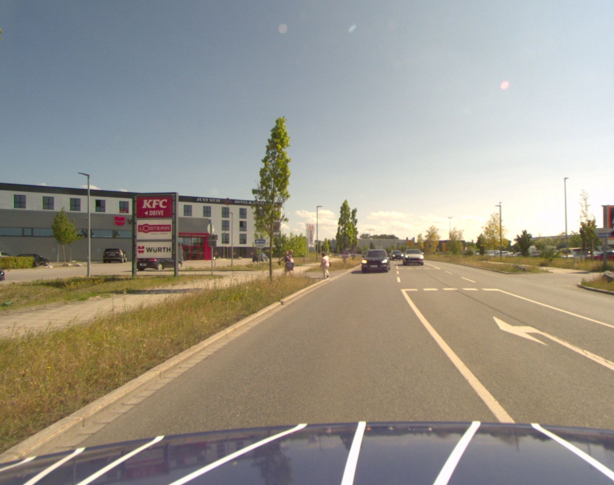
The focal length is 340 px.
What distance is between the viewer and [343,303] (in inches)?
423

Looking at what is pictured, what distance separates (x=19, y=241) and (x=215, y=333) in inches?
2161

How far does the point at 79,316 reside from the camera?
369 inches

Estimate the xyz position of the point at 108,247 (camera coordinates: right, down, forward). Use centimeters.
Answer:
(-2695, 79, 5258)

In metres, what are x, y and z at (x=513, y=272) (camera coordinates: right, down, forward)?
(14.19, 2.01, 21.02)

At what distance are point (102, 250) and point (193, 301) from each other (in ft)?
160

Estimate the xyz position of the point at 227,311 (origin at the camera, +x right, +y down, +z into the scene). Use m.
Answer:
(-1.95, 1.79, 9.21)

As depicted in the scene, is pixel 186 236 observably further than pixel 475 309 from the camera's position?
Yes

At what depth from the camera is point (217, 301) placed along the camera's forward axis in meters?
10.1

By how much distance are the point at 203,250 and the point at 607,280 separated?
56010 millimetres

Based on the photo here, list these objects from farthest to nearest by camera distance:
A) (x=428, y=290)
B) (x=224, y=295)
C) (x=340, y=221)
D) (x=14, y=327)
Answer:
(x=340, y=221)
(x=428, y=290)
(x=224, y=295)
(x=14, y=327)

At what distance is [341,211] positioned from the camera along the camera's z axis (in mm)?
34804

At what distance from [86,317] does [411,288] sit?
34.9 feet

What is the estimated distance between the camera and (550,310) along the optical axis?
804 centimetres

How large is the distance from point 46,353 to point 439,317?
7431 mm

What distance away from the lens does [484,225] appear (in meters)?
47.0

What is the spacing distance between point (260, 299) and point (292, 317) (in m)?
2.12

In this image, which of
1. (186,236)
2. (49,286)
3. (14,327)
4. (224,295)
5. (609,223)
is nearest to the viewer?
(14,327)

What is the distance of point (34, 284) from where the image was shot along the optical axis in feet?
62.1

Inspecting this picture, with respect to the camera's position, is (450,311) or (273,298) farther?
(273,298)

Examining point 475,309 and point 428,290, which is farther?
point 428,290

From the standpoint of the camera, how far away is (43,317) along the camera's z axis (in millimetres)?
9365

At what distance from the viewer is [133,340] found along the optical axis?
248 inches
